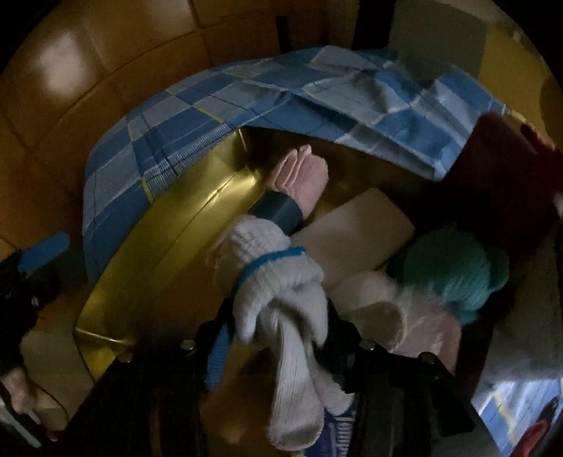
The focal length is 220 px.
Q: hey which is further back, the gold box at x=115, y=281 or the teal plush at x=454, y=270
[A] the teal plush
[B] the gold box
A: [B] the gold box
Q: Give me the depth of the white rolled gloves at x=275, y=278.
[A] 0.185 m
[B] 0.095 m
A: [B] 0.095 m
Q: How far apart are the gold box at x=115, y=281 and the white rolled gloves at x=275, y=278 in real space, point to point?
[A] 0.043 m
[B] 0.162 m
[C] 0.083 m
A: [B] 0.162 m
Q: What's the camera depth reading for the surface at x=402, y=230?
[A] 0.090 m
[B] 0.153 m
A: [B] 0.153 m
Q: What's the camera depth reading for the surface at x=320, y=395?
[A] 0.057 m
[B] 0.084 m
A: [B] 0.084 m
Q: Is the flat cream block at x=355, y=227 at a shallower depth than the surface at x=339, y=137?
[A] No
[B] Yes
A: [B] Yes
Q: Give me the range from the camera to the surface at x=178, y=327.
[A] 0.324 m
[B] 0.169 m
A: [B] 0.169 m
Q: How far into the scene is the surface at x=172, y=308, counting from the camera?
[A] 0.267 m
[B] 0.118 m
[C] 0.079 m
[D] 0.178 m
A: [D] 0.178 m
